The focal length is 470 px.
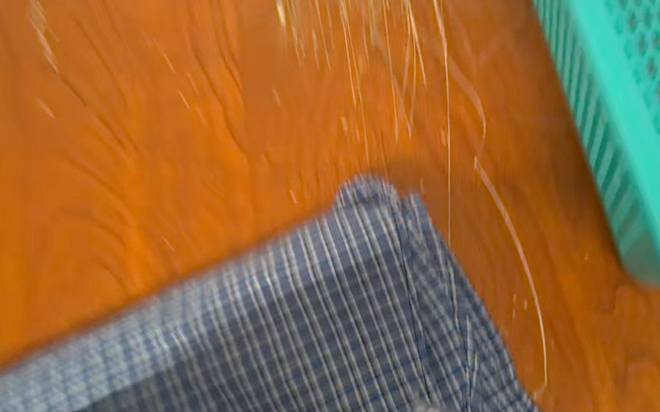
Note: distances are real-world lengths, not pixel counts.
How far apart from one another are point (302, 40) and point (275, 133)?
0.057 m

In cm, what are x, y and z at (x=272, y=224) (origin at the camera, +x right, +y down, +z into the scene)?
(-2.7, 1.0, 25.0)

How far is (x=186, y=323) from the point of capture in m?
0.239

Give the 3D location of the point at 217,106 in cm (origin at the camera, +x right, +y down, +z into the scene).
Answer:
(-5.7, -5.0, 28.0)

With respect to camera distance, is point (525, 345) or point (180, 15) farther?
point (180, 15)

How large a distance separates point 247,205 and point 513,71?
0.518ft

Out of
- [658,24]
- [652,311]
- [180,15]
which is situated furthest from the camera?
[180,15]

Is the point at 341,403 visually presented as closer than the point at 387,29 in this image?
Yes

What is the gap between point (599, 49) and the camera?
13.2cm

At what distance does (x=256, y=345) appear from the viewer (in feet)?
0.749

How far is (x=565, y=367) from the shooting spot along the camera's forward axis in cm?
19.4

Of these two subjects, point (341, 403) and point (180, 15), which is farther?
point (180, 15)

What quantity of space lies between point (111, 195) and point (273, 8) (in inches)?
5.21

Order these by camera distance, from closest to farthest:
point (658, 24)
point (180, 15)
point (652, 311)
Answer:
point (652, 311) → point (658, 24) → point (180, 15)

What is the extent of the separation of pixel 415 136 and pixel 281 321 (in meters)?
0.111

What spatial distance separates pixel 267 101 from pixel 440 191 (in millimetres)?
107

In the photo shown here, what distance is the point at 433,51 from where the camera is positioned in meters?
0.264

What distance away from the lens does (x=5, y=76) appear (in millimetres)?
315

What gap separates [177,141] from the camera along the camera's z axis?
0.277 m

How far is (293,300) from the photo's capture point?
0.230 m

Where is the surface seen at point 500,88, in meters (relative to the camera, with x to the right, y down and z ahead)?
(0.094, -0.061, 0.248)

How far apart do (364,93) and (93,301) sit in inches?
6.56

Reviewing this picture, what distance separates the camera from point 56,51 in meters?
0.315
